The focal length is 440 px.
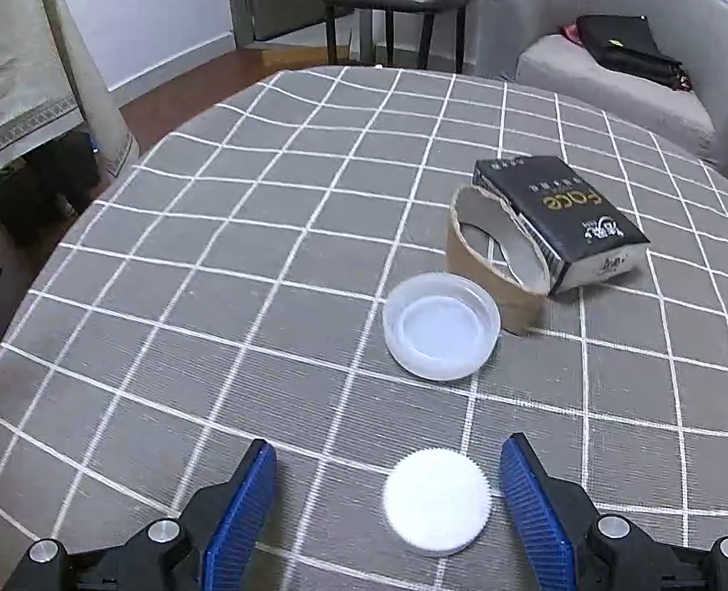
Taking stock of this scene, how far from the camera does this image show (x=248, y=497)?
0.09m

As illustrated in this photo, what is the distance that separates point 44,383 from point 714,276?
0.32m

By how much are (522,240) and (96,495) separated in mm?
185

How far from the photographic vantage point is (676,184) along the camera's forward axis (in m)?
0.23

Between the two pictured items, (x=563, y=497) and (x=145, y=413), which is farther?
(x=145, y=413)

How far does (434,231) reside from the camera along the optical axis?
0.20 m

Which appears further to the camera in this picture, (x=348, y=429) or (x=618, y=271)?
(x=618, y=271)

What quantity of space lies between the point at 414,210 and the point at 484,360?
3.52 inches

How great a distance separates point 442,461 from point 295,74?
321 mm

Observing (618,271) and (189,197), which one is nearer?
(618,271)

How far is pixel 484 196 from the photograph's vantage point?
0.584 ft

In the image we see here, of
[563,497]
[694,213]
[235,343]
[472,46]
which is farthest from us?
[472,46]

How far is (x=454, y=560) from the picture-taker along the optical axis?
105 mm

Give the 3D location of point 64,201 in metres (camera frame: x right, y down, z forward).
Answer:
(-0.919, -0.304, 1.099)

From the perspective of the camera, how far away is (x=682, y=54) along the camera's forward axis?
85.5cm

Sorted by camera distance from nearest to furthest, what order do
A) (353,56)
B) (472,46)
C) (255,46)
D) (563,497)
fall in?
(563,497) < (472,46) < (353,56) < (255,46)

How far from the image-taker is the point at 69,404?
139 mm

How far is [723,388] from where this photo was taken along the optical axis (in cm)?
13.4

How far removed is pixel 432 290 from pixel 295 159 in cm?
12.5

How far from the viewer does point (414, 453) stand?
0.389 ft

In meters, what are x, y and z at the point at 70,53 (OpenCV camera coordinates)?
(-0.434, -0.364, 0.467)

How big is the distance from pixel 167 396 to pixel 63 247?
12.8 cm

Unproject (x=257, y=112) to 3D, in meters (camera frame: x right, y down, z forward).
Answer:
(-0.075, -0.129, 0.284)
